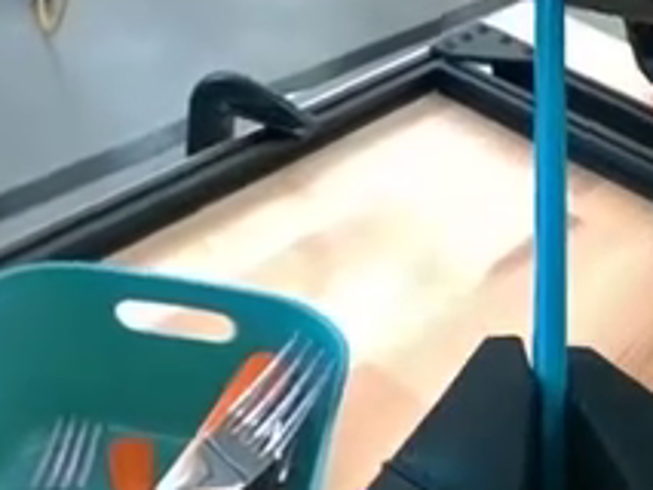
Prompt: Estimate the camera's range to the spot at (x=651, y=200).
1: 59.3 centimetres
2: 89.8 centimetres
Response: 1

Prompt: Estimate the camera's range to the spot at (x=335, y=22).
1: 261.6 centimetres
2: 374.4 centimetres
3: 182.8 centimetres
4: 127.7 centimetres
Response: 1

Prompt: Estimate the camera's range to the spot at (x=617, y=258).
1: 89.1 centimetres
2: 54.7 centimetres
Response: 2

Prompt: Estimate the camera's range to the spot at (x=580, y=485).
1: 4.1 centimetres
2: 8.4 centimetres
3: 1.9 centimetres
Response: 2

Prompt: Estimate the camera's range to the spot at (x=87, y=399).
1: 121.7 centimetres
2: 42.2 centimetres
3: 206.7 centimetres
4: 71.7 centimetres
Response: 2

